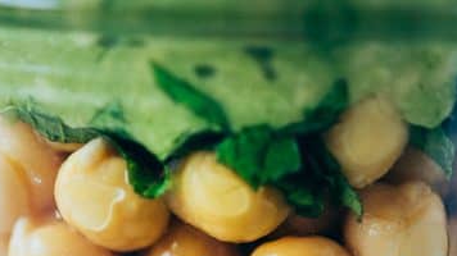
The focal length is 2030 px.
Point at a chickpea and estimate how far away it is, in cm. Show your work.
Location: (224, 201)
Opposite edges: (173, 179), (279, 224)
Apparent size = √((279 − 173)² + (224 − 179)²) = 115 px
Actual size ≈ 1.1 cm
Distance from the camera = focal length × actual size ÷ apparent size = 2030 × 1.1 ÷ 115 = 19.4 cm
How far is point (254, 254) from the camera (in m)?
0.20
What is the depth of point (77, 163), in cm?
20.6
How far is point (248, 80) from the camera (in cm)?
19.7
